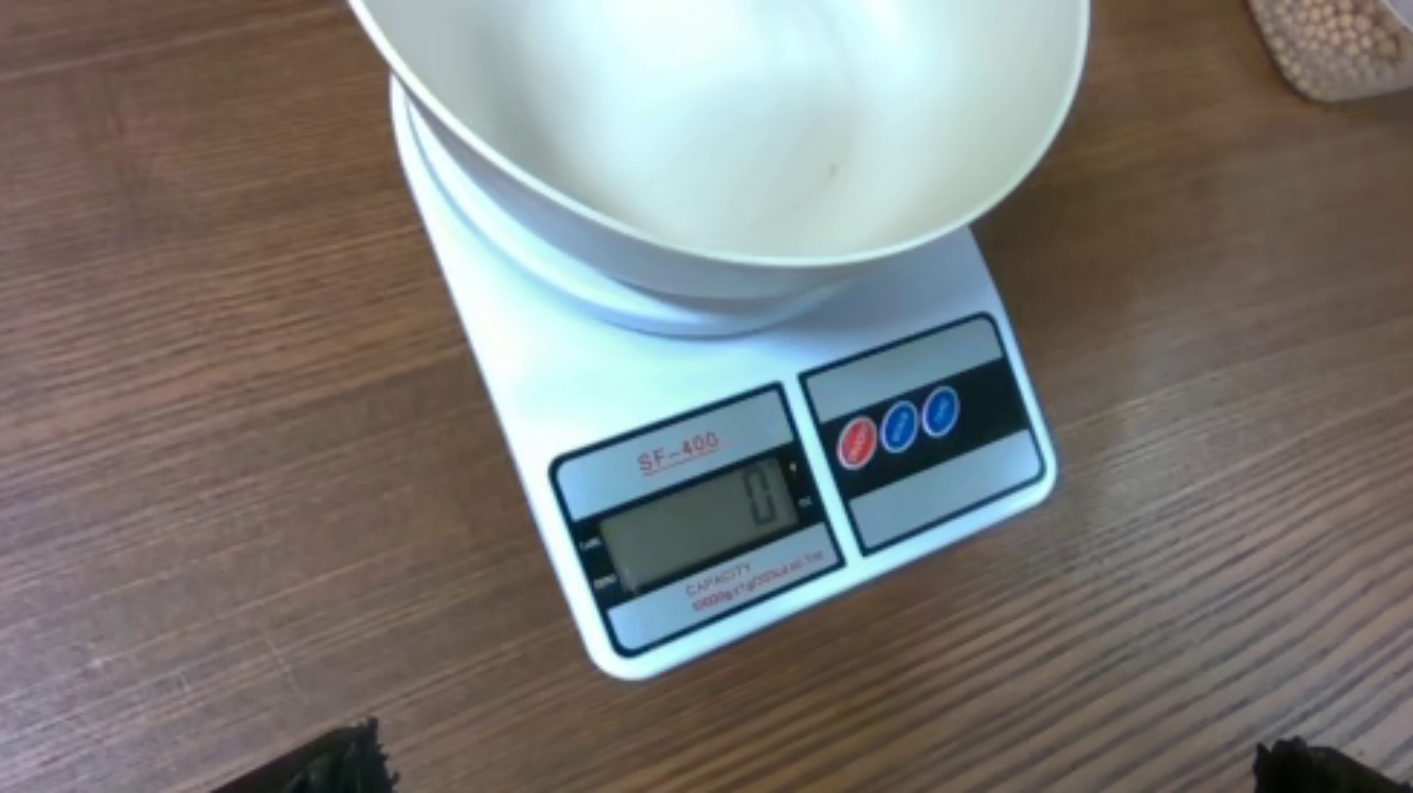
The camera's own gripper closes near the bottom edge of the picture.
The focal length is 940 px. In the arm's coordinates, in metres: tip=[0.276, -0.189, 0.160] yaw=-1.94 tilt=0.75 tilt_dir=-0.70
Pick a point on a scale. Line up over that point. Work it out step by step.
Scale: pixel (759, 462)
Where the gripper would land: (657, 721)
Error right in the picture ~ 0.021 m
Error up in the picture ~ 0.070 m
Picture right, in the arm's axes = (cos(yaw), sin(yaw)) = (cos(-1.94), sin(-1.94)) = (-0.361, -0.933)
Picture up, in the arm's axes = (-sin(yaw), cos(yaw)) = (0.933, -0.361)
Move = error right * picture right + error up * picture up = 0.021 * (-0.361, -0.933) + 0.070 * (0.933, -0.361) = (0.058, -0.045) m
Target = tip + move = (0.276, -0.189) + (0.058, -0.045) = (0.334, -0.234) m
Length of the move = sqrt(0.058**2 + (-0.045)**2) = 0.073 m
Lined up already (within 0.02 m)? 0.073 >= 0.02, so no
